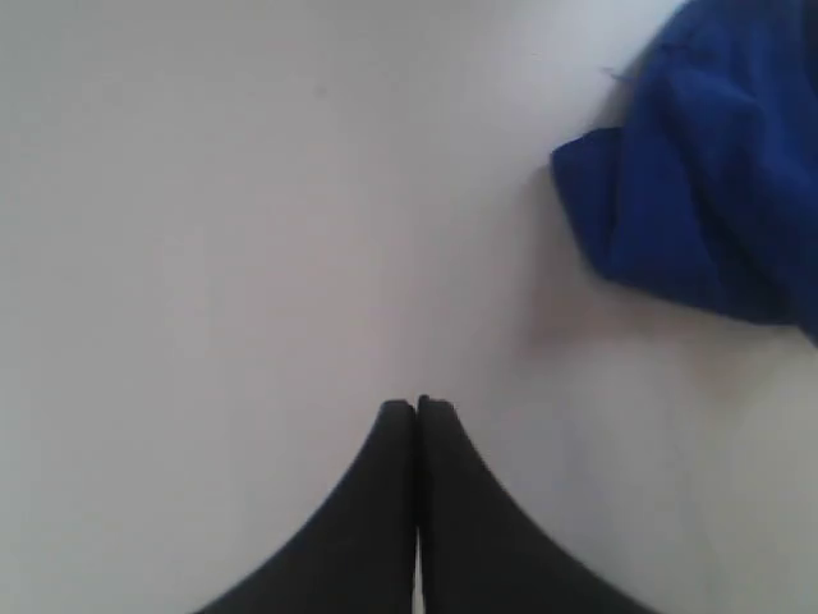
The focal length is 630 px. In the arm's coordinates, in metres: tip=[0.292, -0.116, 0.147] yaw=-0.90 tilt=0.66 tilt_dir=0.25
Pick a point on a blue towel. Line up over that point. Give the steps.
Blue towel: pixel (692, 201)
Spot straight below the gripper: (305, 436)
Gap right in the image ≈ 0.181 m
Gap up in the image ≈ 0.112 m
Image right, in the arm's axes = (cos(yaw), sin(yaw)) = (cos(-0.90), sin(-0.90)) = (0.622, -0.783)
Image up, in the arm's axes = (-sin(yaw), cos(yaw)) = (0.783, 0.622)
Move = gap right · image right + gap up · image up = 0.181 · (0.622, -0.783) + 0.112 · (0.783, 0.622) = (0.200, -0.072) m
New position = tip + move = (0.292, -0.116) + (0.200, -0.072) = (0.492, -0.188) m
Length of the move = √(0.200² + (-0.072)²) = 0.213 m
Lined up to begin with (within 0.02 m)? 0.213 ≥ 0.02, so no
